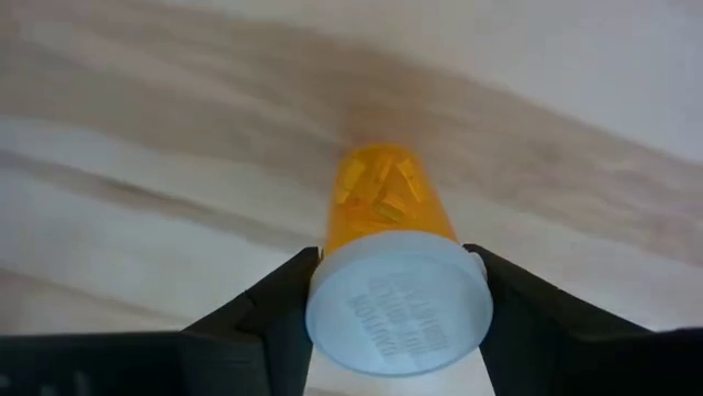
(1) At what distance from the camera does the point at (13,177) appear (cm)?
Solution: 15.8cm
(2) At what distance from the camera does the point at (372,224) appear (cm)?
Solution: 9.0cm
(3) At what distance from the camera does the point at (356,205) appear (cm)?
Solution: 10.1cm
